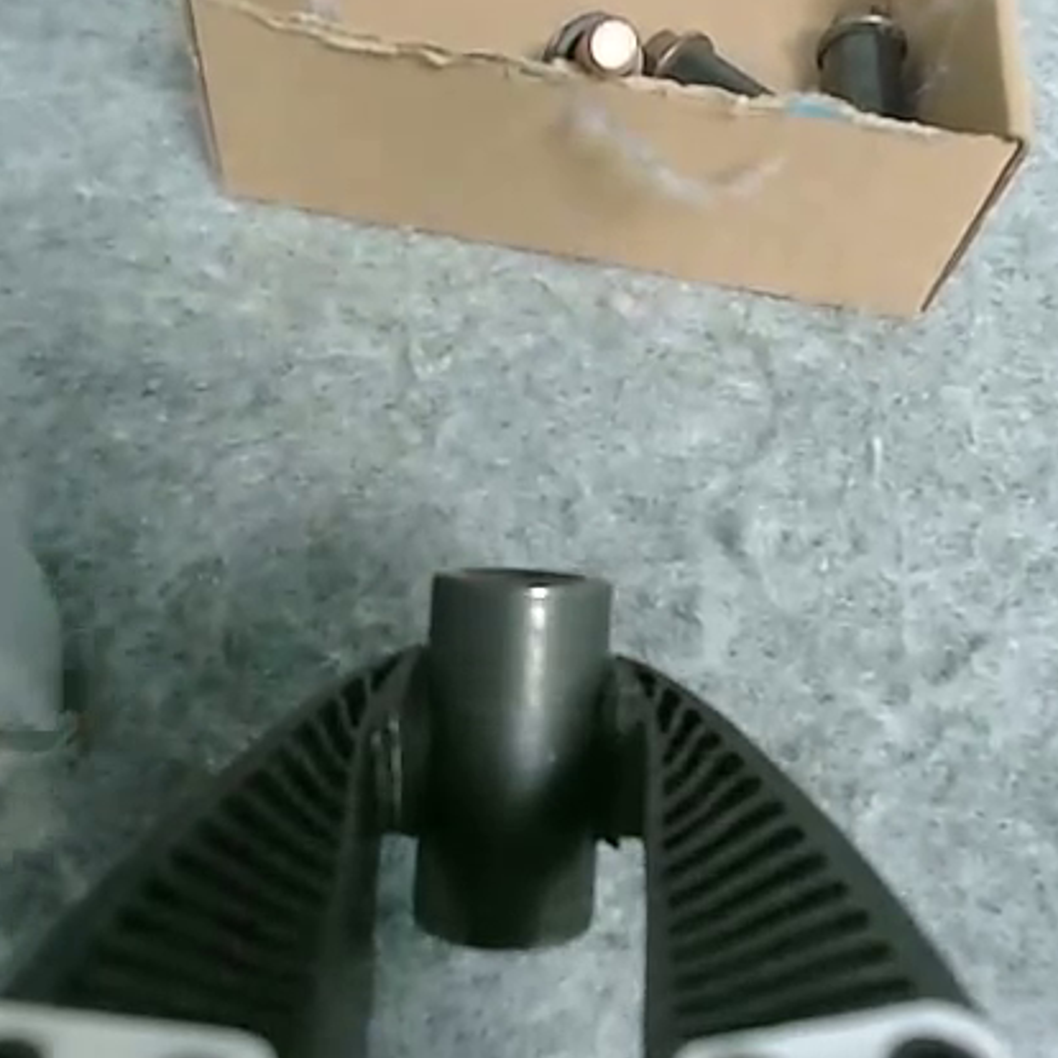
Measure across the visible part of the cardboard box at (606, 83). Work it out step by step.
Physical size ≈ 15.1 cm
Endpoints: (200, 83), (1026, 83)
Size in the image = 1026 − 200 = 826 px
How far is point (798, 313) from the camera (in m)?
0.24
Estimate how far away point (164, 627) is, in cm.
18.6
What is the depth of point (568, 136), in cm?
21.1
